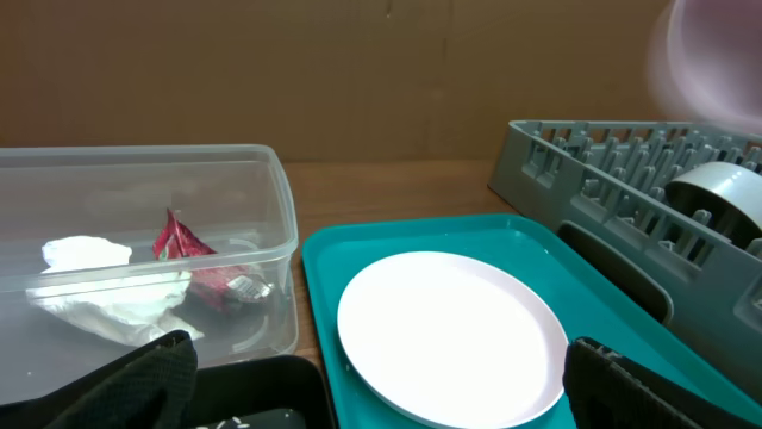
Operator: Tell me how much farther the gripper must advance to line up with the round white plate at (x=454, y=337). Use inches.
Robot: 6.8
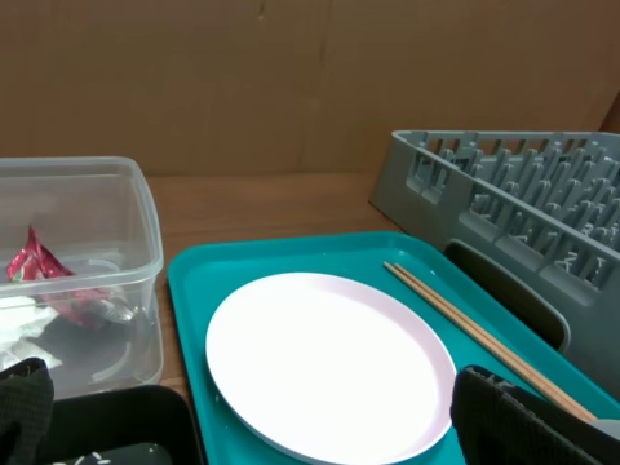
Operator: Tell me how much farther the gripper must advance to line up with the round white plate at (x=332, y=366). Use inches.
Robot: 6.8
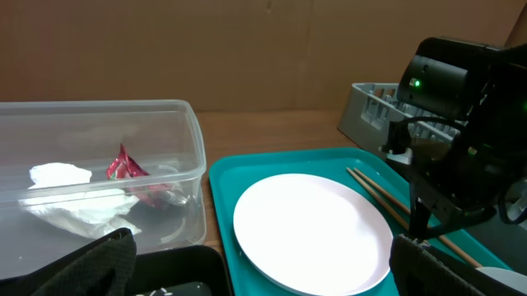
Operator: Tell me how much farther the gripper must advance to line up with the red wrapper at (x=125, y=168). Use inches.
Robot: 9.1
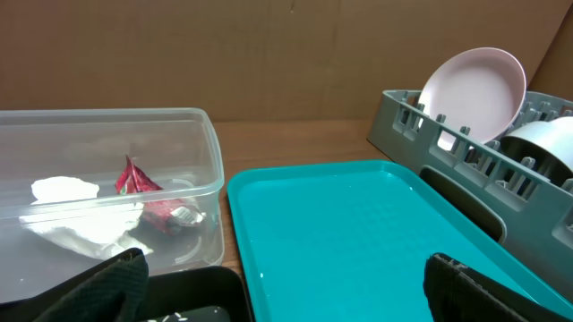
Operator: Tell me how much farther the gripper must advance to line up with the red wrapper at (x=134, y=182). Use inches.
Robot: 9.0
